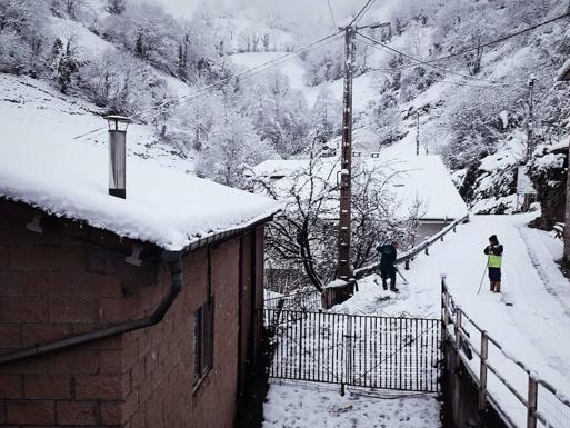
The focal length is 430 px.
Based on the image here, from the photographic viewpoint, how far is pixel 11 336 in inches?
134

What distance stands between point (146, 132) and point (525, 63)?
148ft

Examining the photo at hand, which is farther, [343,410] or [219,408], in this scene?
[343,410]

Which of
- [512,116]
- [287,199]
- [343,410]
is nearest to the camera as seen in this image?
[343,410]

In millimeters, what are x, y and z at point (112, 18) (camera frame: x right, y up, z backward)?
(-31610, 35966, -80135)

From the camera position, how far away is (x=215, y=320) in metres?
6.38

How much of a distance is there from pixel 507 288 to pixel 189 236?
12884mm

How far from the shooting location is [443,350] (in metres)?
9.18

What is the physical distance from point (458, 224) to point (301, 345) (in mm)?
19809

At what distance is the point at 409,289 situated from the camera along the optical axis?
13608mm

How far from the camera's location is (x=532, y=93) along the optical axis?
38231mm

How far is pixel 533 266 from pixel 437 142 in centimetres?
4143

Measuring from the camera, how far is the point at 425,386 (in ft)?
29.1

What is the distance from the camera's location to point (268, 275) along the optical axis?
21.2 m

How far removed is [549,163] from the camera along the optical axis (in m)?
24.2

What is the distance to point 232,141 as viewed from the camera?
44580mm

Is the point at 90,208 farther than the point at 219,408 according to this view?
No

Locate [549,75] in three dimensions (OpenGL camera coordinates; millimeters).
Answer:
(25842, 13572, -40952)

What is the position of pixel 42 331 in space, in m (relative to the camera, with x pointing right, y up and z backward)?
(-1.86, -0.91, -3.37)

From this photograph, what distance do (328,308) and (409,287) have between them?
11.5ft

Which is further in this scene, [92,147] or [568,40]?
[568,40]

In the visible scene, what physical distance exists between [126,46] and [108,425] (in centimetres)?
8462

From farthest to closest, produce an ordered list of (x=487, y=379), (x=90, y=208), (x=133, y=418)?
(x=487, y=379)
(x=133, y=418)
(x=90, y=208)
